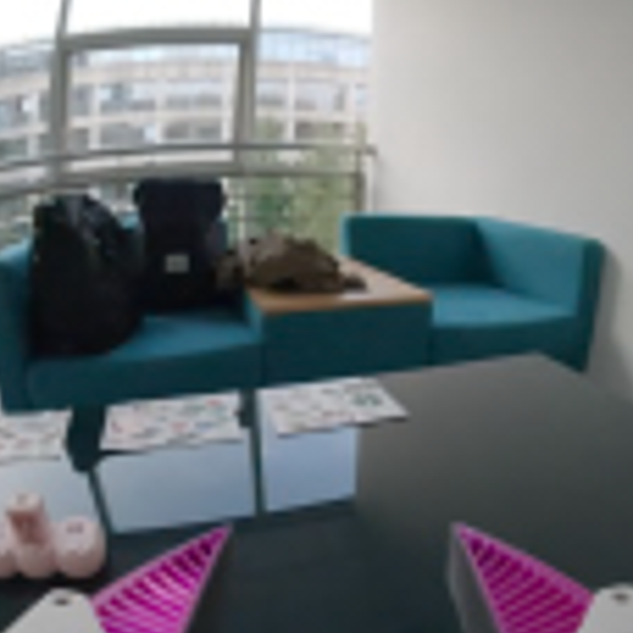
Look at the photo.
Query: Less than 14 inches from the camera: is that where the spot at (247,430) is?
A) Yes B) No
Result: B
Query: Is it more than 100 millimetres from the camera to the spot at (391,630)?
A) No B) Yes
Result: B
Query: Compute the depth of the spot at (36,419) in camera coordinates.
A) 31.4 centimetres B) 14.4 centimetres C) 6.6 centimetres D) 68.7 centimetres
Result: D
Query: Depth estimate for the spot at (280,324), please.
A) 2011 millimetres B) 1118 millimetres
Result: B
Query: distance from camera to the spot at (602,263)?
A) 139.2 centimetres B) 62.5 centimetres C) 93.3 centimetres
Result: A
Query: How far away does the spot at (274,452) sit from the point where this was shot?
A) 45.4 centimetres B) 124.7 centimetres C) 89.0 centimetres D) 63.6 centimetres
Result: D
